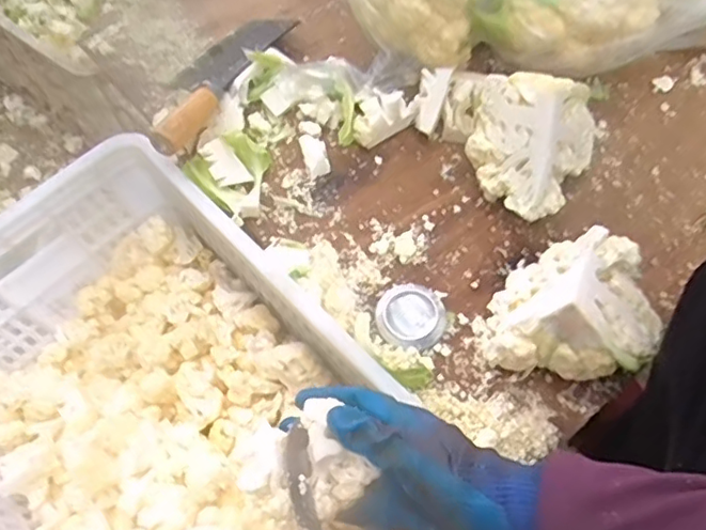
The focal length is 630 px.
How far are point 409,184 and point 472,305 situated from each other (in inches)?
5.93

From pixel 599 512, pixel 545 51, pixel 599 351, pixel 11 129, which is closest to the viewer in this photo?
pixel 599 512

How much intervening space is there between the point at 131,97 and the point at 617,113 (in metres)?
0.559

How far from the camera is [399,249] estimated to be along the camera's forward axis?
60.7cm

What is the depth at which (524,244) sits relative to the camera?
0.609 m

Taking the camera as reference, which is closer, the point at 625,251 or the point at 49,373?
the point at 625,251

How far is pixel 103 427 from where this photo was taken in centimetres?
64.1

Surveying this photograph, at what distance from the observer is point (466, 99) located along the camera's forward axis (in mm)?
657

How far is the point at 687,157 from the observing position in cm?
64.7

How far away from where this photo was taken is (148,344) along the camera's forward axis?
27.02 inches

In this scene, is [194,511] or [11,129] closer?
[194,511]

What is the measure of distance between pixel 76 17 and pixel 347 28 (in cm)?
71.0

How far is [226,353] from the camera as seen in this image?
68.9 centimetres

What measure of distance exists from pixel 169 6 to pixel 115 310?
0.397 m

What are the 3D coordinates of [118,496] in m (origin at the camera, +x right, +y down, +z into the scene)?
(-0.231, 0.227, 0.614)

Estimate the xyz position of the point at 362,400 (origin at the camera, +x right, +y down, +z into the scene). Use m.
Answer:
(0.007, 0.094, 0.434)

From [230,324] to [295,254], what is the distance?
0.501 feet

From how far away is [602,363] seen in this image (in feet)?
1.613

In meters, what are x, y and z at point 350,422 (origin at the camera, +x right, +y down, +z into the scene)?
(-0.001, 0.099, 0.394)

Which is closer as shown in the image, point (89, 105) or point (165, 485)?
point (165, 485)

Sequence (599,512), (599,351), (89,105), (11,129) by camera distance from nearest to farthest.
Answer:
(599,512) → (599,351) → (89,105) → (11,129)

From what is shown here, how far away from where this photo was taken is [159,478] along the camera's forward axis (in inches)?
23.97

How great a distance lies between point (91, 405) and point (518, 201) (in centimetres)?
49.5
